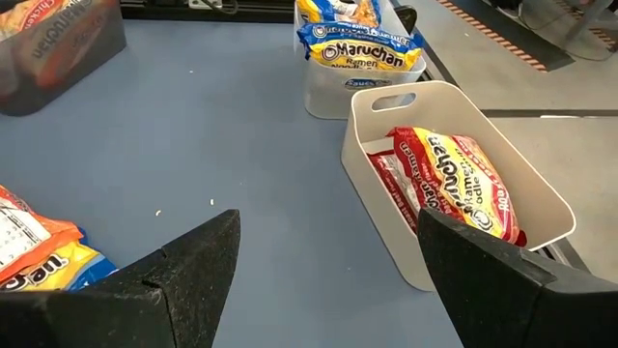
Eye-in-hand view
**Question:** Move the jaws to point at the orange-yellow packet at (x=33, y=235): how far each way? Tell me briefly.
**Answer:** The offset is 21.6 centimetres left and 7.1 centimetres down.

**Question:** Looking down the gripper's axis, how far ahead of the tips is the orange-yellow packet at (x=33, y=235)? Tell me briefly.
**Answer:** 10.7 centimetres along the approach axis.

